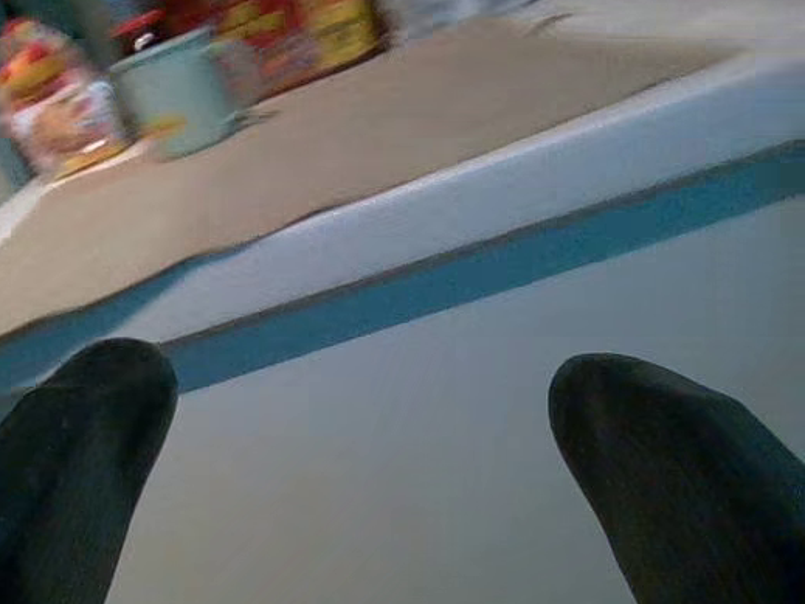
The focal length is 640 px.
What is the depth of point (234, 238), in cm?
28.9
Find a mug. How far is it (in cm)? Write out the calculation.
Position in the image: (190, 87)
Opposite edges: (173, 40), (218, 140)
Apparent span = √((218 − 173)² + (140 − 40)²) = 110 px
True span ≈ 8.0 cm
Depth = focal length × true span / apparent span = 640 × 8.0 / 110 = 46.5 cm
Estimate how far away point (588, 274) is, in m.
0.294
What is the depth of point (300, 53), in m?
0.581
